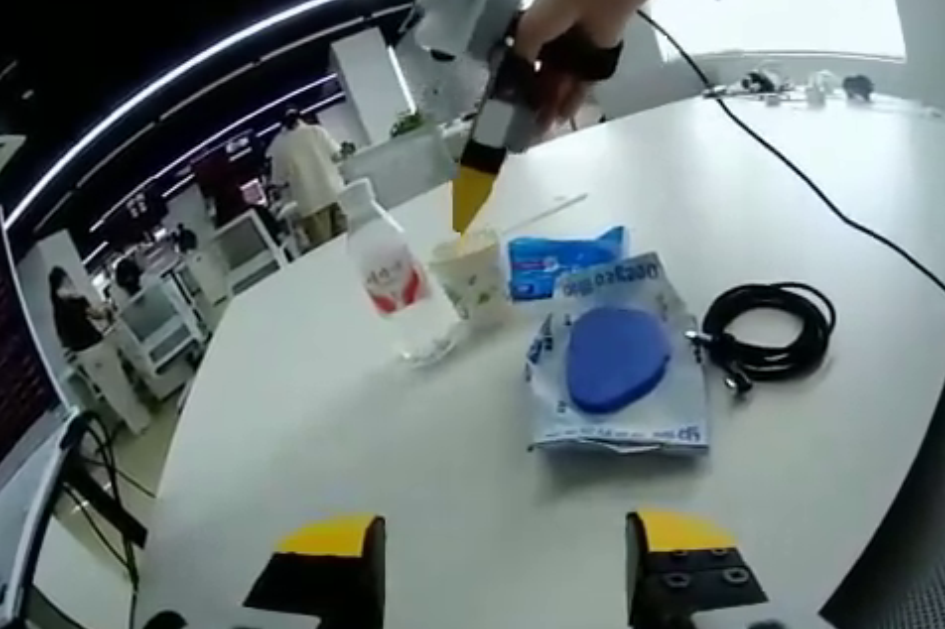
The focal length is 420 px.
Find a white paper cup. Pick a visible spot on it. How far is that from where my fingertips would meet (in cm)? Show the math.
Where the fingertips would meet: pixel (497, 494), depth ≈ 12.4 cm
White paper cup: pixel (467, 266), depth ≈ 36.3 cm
Forward = object depth − fingertip depth = 36.3 − 12.4 = 23.9 cm
Right of the fingertips ≈ -3.0 cm
Down from the fingertips ≈ -10.8 cm
Distance = √(forward² + right² + down²) = √(23.9² + (-3.0)² + (-10.8)²) = 26.4 cm
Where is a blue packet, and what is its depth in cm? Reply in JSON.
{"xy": [539, 258], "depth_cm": 44.8}
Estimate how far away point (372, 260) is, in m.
0.329
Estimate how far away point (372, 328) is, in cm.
49.7
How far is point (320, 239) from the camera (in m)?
2.732
